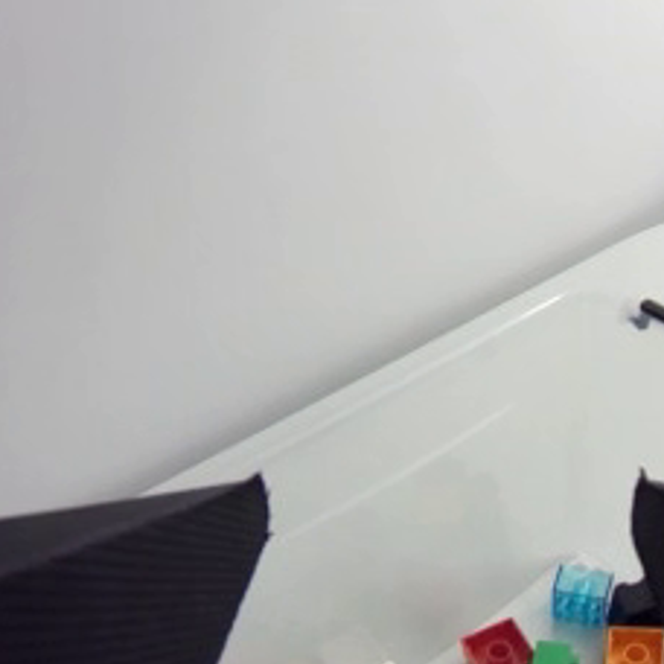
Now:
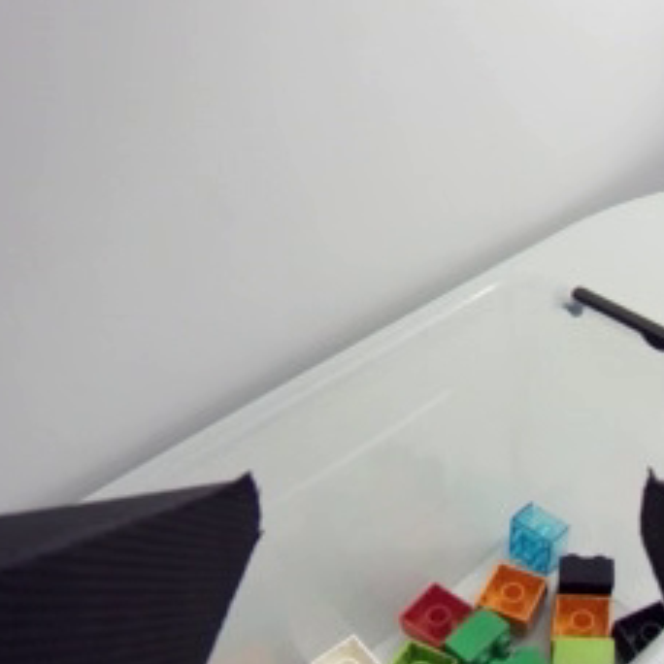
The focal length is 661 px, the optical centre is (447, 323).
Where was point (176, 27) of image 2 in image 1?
[224, 25]
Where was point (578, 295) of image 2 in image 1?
[645, 307]
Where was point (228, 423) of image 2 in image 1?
[268, 436]
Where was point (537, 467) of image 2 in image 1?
[596, 487]
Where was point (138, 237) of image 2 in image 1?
[181, 240]
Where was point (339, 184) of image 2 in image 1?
[388, 192]
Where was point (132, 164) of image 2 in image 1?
[176, 165]
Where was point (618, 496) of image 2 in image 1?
out of view
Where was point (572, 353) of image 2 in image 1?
[637, 368]
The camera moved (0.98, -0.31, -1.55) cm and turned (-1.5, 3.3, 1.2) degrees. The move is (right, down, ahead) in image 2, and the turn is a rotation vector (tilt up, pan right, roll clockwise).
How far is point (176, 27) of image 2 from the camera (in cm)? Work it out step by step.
In image 1: (224, 25)
Lens distortion: too large to triangulate
Estimated depth ≈ 39.4 cm
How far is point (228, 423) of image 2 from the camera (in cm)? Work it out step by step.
In image 1: (268, 436)
Lens distortion: too large to triangulate
Estimated depth ≈ 53.2 cm
